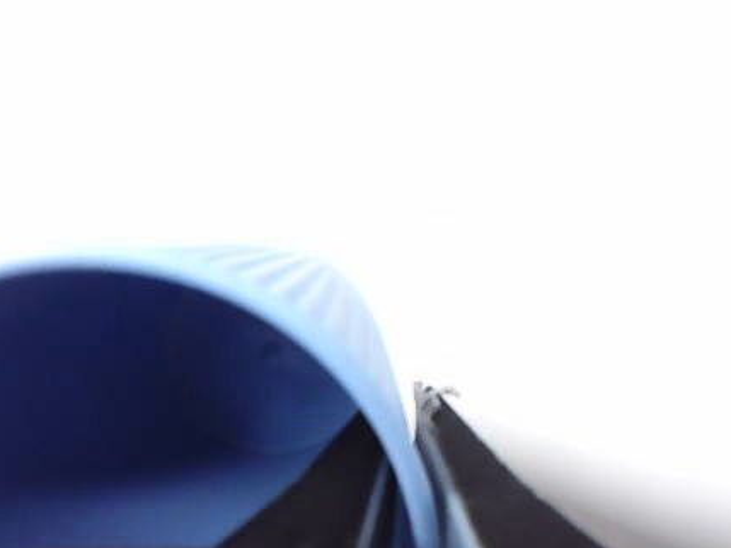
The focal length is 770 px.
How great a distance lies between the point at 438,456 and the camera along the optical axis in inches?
4.14

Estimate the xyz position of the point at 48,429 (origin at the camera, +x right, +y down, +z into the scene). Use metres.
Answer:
(-0.064, 0.032, 0.161)

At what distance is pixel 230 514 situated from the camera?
18.7 centimetres

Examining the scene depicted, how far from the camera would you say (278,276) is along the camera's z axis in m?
0.205

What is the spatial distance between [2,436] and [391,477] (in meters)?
0.082

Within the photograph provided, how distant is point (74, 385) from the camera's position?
16.7 cm

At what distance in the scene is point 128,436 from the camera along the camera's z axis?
18.4cm

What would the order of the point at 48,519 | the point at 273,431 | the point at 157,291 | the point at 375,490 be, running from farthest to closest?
the point at 273,431
the point at 157,291
the point at 48,519
the point at 375,490

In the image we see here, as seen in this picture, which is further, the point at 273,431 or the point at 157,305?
the point at 273,431

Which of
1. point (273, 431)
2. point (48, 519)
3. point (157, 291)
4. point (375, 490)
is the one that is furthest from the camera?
point (273, 431)

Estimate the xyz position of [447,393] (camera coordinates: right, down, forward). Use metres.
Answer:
(0.045, 0.066, 0.422)

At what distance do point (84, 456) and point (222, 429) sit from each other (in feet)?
0.153

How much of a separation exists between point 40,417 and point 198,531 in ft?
0.148

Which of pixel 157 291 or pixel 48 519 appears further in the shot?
pixel 157 291

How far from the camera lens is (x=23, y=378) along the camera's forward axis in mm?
152

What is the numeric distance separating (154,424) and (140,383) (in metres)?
0.011

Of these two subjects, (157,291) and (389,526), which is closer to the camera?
(389,526)

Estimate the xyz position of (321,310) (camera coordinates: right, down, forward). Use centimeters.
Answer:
(-1.1, 0.9, 19.6)

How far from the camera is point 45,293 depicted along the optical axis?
151 millimetres

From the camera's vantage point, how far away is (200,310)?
0.653ft

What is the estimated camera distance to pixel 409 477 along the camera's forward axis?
4.02 inches

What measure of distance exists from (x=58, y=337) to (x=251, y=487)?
67mm

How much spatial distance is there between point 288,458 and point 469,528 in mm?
133
